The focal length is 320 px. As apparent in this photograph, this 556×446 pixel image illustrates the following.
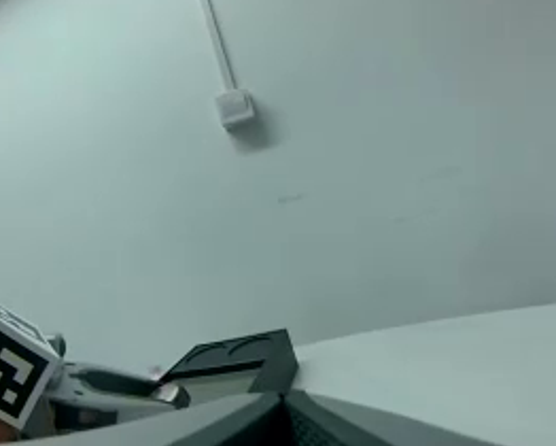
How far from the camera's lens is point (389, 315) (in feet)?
2.691

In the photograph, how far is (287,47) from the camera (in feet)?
2.696

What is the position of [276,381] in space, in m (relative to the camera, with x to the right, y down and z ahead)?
(-0.003, 0.245, 0.463)

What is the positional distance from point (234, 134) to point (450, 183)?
1.972 ft

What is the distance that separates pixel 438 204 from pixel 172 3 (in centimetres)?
97.7

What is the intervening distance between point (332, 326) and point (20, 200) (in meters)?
1.105

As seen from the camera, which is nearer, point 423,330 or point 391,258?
point 423,330

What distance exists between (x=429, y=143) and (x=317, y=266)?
45.3 cm

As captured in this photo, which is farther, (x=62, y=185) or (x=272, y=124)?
(x=62, y=185)

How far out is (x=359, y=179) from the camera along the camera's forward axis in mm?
817

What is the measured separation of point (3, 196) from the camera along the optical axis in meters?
0.954

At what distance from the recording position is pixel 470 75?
789 mm

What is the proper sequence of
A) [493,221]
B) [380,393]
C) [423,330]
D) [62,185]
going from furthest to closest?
[62,185]
[493,221]
[423,330]
[380,393]

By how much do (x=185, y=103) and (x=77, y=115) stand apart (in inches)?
15.12

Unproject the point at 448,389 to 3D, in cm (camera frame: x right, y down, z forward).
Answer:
(22.2, 21.6, 35.2)

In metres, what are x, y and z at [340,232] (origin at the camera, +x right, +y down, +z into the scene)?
(0.164, 0.024, 0.825)

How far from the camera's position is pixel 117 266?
35.81 inches

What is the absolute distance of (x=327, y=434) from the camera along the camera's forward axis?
7.6cm

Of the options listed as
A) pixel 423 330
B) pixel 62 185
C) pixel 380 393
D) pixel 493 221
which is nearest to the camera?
pixel 380 393

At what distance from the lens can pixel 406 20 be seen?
797 millimetres

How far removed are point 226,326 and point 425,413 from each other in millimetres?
636

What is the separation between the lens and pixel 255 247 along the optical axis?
2.785 feet
